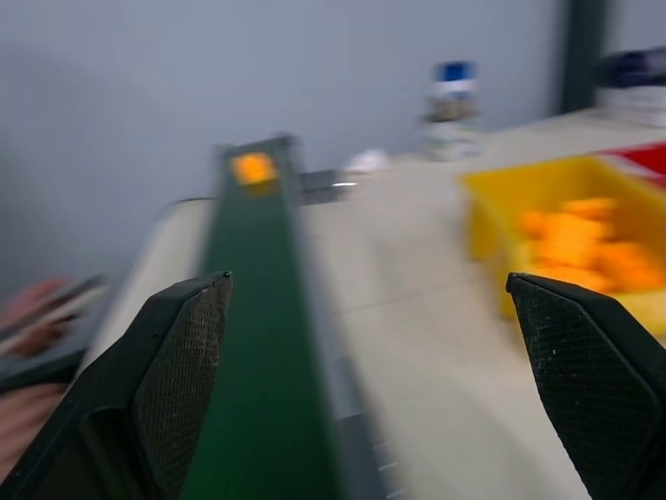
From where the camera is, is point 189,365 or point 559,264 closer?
point 189,365

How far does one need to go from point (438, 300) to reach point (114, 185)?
729 mm

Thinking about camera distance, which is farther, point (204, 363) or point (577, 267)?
point (577, 267)

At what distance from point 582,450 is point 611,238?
1.018 ft

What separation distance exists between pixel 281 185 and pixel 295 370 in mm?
293

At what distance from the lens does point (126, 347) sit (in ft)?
0.215

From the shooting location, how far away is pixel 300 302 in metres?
0.250

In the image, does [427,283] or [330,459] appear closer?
[330,459]

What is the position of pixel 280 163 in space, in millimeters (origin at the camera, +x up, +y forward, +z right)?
(118, 543, -69)

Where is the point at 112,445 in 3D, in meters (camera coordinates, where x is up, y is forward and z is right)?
(-0.027, 0.057, -0.031)

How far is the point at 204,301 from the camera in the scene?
8.5 cm

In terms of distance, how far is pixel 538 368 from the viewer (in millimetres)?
91

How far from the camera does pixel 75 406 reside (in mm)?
57

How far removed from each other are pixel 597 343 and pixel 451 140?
583 mm

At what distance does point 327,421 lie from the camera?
171mm

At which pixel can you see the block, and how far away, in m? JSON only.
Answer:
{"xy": [252, 168], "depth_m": 0.528}

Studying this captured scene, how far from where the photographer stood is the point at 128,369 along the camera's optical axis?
61 millimetres

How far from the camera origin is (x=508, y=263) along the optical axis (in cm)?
28.1
